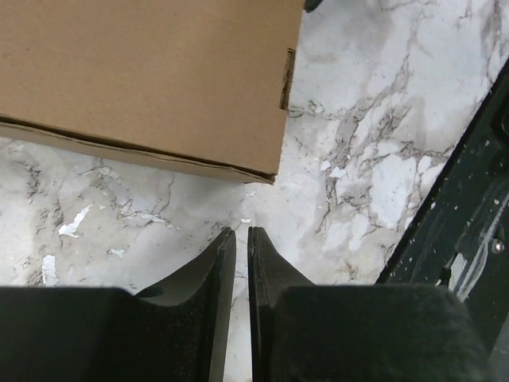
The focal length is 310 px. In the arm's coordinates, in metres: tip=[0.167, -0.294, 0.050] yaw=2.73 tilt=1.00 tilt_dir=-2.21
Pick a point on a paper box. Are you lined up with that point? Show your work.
Paper box: pixel (144, 79)
Going straight down, the gripper lands at: (223, 232)
Error right in the picture ≈ -0.045 m
Error up in the picture ≈ 0.061 m
Picture right, in the arm's axes = (cos(yaw), sin(yaw)) = (cos(2.73), sin(2.73)) = (-0.916, 0.400)
Picture up, in the arm's axes = (-sin(yaw), cos(yaw)) = (-0.400, -0.916)
Move = error right * picture right + error up * picture up = -0.045 * (-0.916, 0.400) + 0.061 * (-0.400, -0.916) = (0.017, -0.074) m
Target = tip + move = (0.167, -0.294) + (0.017, -0.074) = (0.184, -0.368) m
Distance to move = sqrt(0.017^2 + (-0.074)^2) = 0.076 m
Lined up (within 0.02 m)? 0.076 >= 0.02, so no
